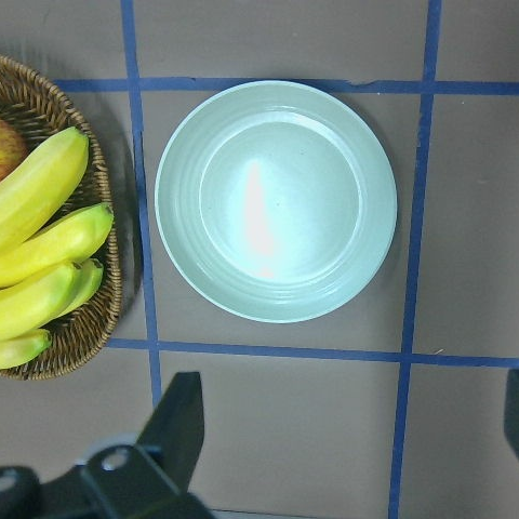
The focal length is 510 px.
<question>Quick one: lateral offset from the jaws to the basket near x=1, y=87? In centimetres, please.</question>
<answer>left: 27.2 cm</answer>
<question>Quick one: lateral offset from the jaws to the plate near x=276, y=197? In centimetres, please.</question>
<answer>left: 5.2 cm</answer>
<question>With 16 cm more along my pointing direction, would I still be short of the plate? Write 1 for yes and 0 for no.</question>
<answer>1</answer>
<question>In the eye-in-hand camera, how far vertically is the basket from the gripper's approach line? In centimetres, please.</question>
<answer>up: 12.2 cm</answer>
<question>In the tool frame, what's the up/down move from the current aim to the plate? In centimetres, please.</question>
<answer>up: 3.3 cm</answer>
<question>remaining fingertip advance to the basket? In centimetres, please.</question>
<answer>27.2 cm</answer>
